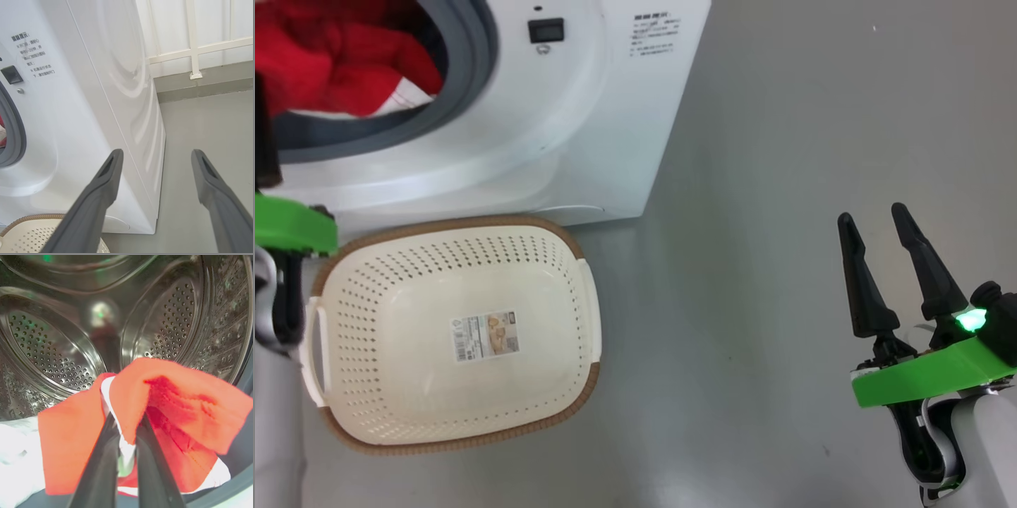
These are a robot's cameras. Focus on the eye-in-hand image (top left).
<question>does the surface at (58, 17) sit closer to the lens than the surface at (211, 190) does
(yes/no)</question>
<answer>No</answer>
<question>does the surface at (215, 177) sit closer to the lens than the surface at (220, 126) does
(yes/no)</question>
<answer>Yes</answer>
<question>does the surface at (21, 233) sit closer to the lens than the surface at (87, 43) does
(yes/no)</question>
<answer>No</answer>
<question>I want to know how far the surface at (43, 207) is from the camera. Answer in centimetres. A rough figure will do.</question>
<answer>About 43 centimeters</answer>
<question>How distant is the surface at (87, 43) from the surface at (220, 126) (centimetres)? A rough figure will do.</question>
<answer>About 65 centimeters</answer>
